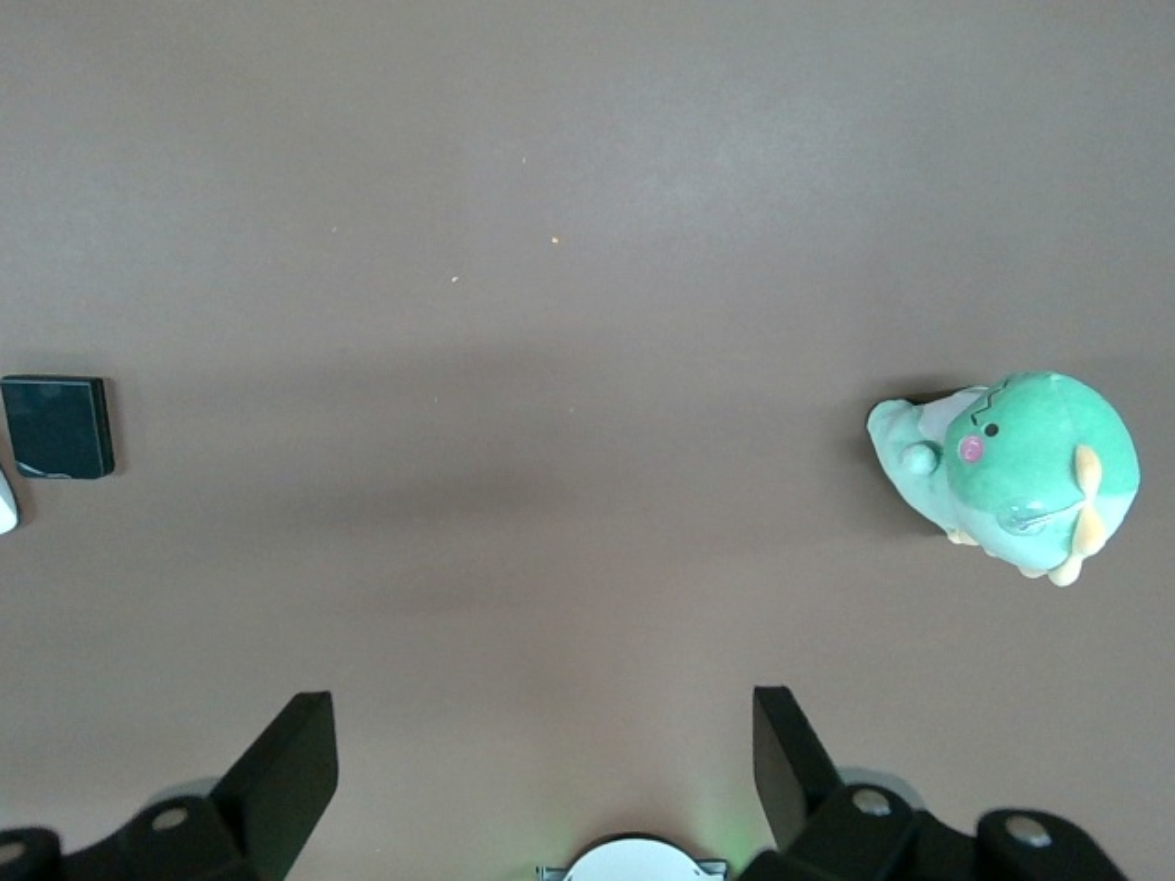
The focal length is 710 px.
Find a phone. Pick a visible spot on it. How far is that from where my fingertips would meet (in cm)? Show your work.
Where the fingertips would meet: at (545, 702), depth ≈ 16.4 cm
Phone: at (57, 424), depth ≈ 56.5 cm
Ahead = object depth - fingertip depth = 56.5 - 16.4 = 40.1 cm
Right of the fingertips ≈ -41.8 cm
Down from the fingertips ≈ -7.5 cm
Total distance = sqrt(ahead^2 + right^2 + down^2) = sqrt(40.1^2 + (-41.8)^2 + (-7.5)^2) = 58.4 cm
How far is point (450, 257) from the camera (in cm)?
54.7
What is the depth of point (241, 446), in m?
0.589
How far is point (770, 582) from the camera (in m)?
0.615
